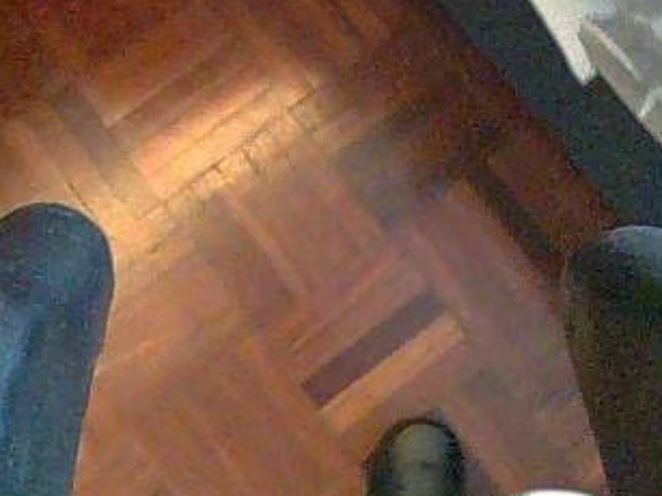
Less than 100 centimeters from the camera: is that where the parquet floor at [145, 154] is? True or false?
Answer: true
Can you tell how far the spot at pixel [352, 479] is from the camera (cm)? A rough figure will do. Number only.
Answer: 67
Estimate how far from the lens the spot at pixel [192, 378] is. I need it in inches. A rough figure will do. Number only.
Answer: 26
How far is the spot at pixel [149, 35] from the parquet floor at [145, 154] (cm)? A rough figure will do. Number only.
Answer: 10
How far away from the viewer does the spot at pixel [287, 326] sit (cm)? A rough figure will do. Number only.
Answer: 68
